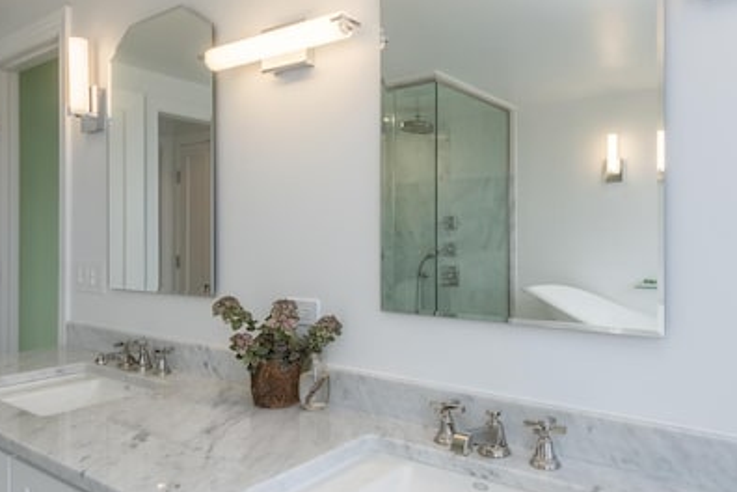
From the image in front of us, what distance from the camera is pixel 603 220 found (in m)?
1.08

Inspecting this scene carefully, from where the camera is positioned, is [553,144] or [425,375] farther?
[425,375]

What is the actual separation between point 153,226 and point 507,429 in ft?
4.54

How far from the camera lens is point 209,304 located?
6.06 ft

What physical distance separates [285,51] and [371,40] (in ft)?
0.82

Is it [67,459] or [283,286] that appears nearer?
[67,459]

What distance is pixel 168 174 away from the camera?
6.46ft

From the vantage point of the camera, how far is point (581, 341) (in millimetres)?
1112

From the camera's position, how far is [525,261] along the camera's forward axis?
1185 mm

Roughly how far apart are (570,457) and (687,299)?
37 cm

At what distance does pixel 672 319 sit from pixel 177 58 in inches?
64.9

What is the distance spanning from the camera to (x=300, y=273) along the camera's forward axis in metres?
1.60

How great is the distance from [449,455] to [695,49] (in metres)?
0.86

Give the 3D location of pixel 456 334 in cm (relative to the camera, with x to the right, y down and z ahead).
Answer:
(20, 19, 129)

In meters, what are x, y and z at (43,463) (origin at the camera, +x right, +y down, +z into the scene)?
(-0.65, 0.43, 1.19)

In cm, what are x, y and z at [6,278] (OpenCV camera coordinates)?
(-178, 16, 295)

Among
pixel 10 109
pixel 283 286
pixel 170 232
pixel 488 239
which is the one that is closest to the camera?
pixel 488 239

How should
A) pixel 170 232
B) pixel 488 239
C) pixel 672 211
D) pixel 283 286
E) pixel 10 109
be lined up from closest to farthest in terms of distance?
1. pixel 672 211
2. pixel 488 239
3. pixel 283 286
4. pixel 170 232
5. pixel 10 109

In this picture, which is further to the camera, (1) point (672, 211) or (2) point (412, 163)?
(2) point (412, 163)

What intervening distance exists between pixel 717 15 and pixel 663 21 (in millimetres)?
84

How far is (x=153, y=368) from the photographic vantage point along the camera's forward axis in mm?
1886

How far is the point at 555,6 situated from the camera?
1.14 meters

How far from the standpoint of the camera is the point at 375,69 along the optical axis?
1.43 m
